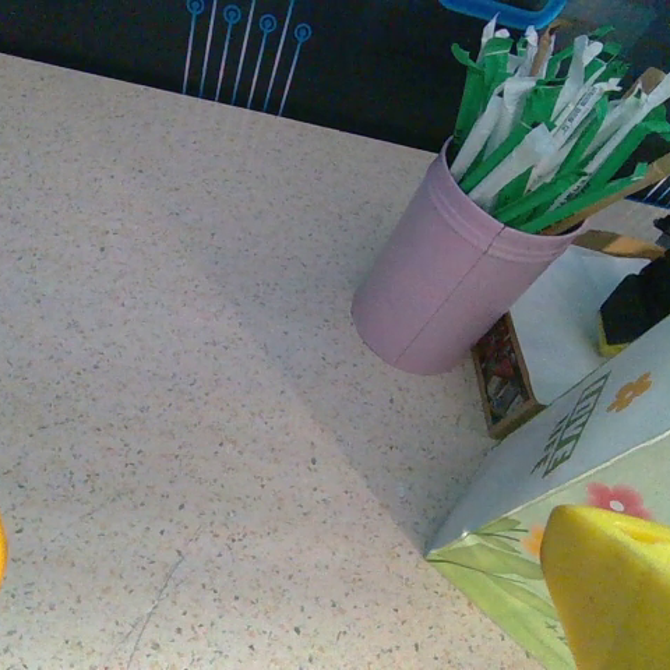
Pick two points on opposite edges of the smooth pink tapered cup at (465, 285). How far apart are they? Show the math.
Physical span ≈ 9.7 cm
Edge pixels: (390, 236), (506, 312)
Span in the image = √((506 − 390)² + (312 − 236)²) = 139 px
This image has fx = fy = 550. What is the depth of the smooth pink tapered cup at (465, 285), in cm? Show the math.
Distance from the camera = focal length × physical span ÷ span in the image = 550 × 9.7 ÷ 139 = 38.4 cm
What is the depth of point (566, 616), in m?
0.087
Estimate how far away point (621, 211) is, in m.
0.664
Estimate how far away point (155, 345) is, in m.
0.395
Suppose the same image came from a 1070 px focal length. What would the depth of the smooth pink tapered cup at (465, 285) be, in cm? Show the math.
Distance from the camera = focal length × physical span ÷ span in the image = 1070 × 9.7 ÷ 139 = 74.7 cm
